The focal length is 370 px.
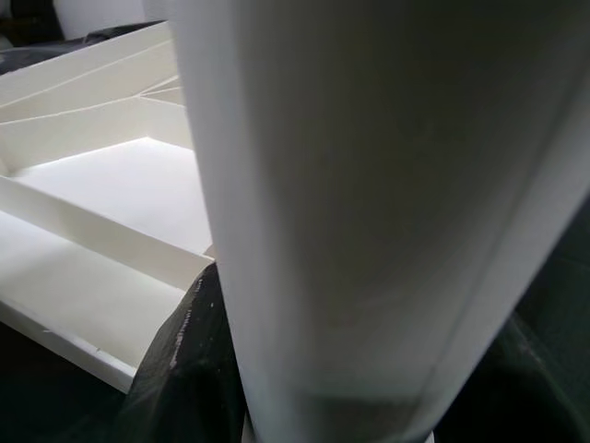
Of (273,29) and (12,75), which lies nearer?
(273,29)

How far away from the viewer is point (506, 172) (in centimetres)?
4.6

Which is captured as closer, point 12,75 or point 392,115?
point 392,115

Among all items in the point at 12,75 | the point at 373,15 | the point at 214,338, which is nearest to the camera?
the point at 373,15

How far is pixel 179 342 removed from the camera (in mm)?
60

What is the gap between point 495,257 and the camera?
2.12 inches

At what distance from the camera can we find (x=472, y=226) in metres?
0.049

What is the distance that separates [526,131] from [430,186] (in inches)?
0.50

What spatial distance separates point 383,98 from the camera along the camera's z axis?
41 mm

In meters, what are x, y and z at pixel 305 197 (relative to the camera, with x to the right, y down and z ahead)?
(0.001, -0.003, 0.048)

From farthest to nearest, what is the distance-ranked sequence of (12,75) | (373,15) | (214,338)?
(12,75) → (214,338) → (373,15)

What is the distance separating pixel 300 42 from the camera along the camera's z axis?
40 mm

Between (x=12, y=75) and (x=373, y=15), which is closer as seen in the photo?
(x=373, y=15)

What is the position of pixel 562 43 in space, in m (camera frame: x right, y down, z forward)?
(0.028, -0.018, 0.039)

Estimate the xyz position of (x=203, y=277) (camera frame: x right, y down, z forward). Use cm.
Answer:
(-1.8, 1.1, 7.1)

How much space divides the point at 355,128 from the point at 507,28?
0.059 feet

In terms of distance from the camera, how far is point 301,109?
4.3 cm

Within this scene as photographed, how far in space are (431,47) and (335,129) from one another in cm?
1.3

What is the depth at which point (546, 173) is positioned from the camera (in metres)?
0.047

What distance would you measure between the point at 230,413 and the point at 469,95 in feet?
0.191

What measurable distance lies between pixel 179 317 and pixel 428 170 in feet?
0.154

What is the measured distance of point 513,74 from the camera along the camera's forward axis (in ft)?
0.132

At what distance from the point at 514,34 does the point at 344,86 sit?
18 millimetres
